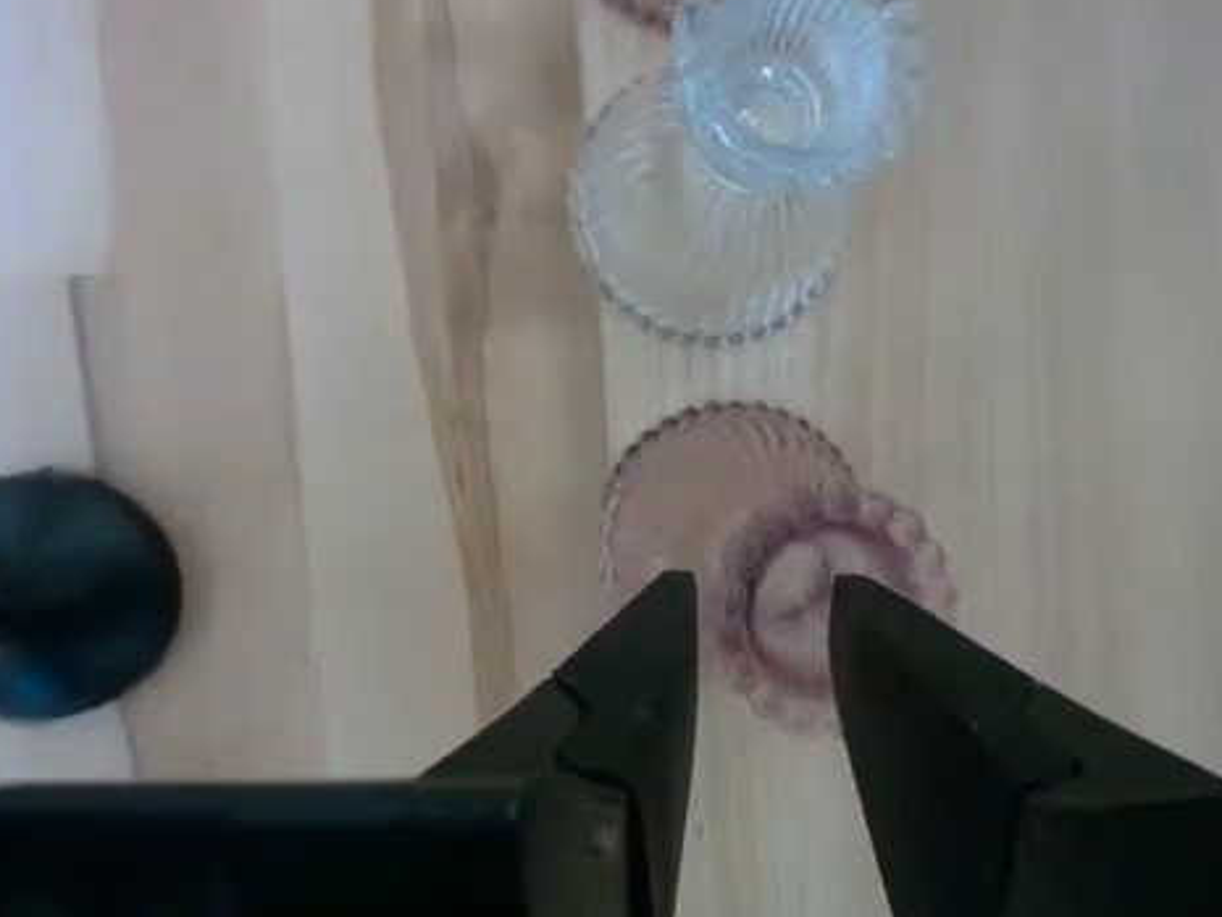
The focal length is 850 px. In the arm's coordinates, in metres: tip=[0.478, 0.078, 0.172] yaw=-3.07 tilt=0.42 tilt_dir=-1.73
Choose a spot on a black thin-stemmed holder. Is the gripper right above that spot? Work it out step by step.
Black thin-stemmed holder: pixel (38, 574)
Going straight down, the gripper lands at: (749, 594)
Offset right in the picture: about -0.171 m
Offset up in the picture: about -0.004 m
Picture right, in the arm's axes = (cos(yaw), sin(yaw)) = (cos(-3.07), sin(-3.07)) = (-0.997, -0.072)
Picture up, in the arm's axes = (-sin(yaw), cos(yaw)) = (0.072, -0.997)
Move = offset right * picture right + offset up * picture up = -0.171 * (-0.997, -0.072) + (-0.004) * (0.072, -0.997) = (0.170, 0.016) m
New position = tip + move = (0.478, 0.078) + (0.170, 0.016) = (0.648, 0.094) m
Length of the move = sqrt(0.170^2 + 0.016^2) = 0.171 m
Lined up (within 0.02 m)? 0.171 >= 0.02, so no
